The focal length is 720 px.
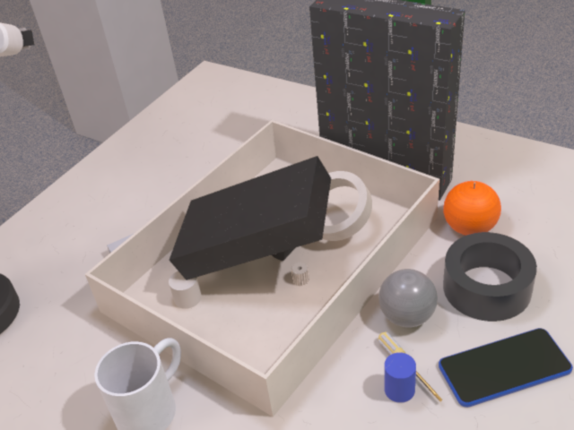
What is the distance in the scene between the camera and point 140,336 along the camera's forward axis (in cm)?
94.9

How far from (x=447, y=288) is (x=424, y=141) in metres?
0.224

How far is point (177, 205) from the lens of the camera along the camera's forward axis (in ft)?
3.397

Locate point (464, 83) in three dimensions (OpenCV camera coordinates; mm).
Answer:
(637, -472, 2583)

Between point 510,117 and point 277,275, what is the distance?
1.646 meters

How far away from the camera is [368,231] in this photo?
1.052 metres

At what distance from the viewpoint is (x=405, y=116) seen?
40.23 inches

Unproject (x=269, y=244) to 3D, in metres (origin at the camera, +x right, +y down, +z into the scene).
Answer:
(-0.022, 0.036, 0.893)

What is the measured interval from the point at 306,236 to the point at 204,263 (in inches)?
5.83

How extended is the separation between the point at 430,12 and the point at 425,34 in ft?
0.122

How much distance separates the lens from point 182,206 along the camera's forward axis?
1.046 meters

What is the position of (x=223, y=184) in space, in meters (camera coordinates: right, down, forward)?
(-0.097, -0.048, 1.109)

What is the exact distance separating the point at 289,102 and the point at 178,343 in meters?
0.595

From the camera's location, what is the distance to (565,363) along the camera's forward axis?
0.846m

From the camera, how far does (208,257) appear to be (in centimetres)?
92.5

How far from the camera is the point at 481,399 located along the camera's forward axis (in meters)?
0.821

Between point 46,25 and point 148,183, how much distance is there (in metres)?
1.316

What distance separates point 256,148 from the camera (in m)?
1.148
